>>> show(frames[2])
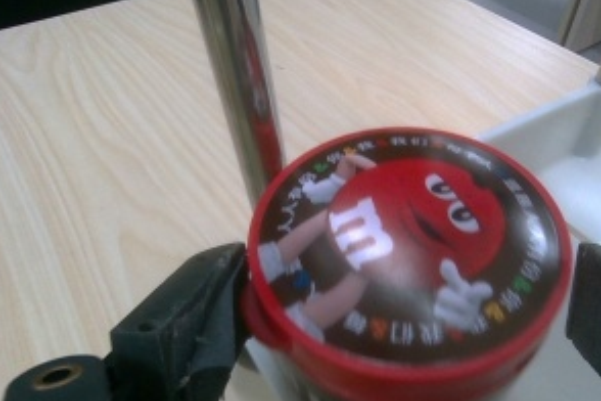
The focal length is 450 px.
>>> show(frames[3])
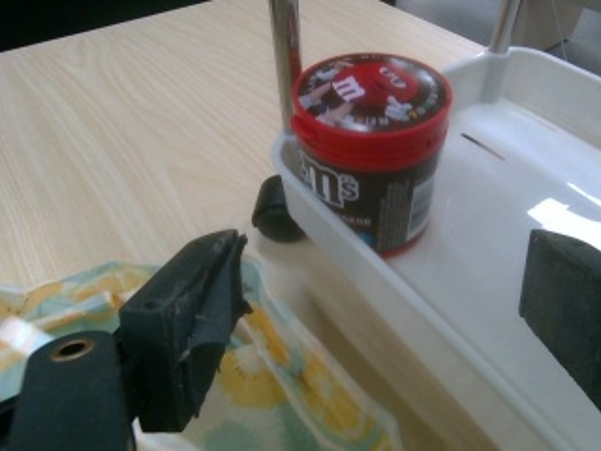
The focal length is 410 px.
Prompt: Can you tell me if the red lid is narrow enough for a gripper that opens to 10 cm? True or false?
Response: True

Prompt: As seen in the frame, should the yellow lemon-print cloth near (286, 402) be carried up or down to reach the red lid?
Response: Up

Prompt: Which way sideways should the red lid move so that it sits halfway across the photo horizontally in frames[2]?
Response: Left

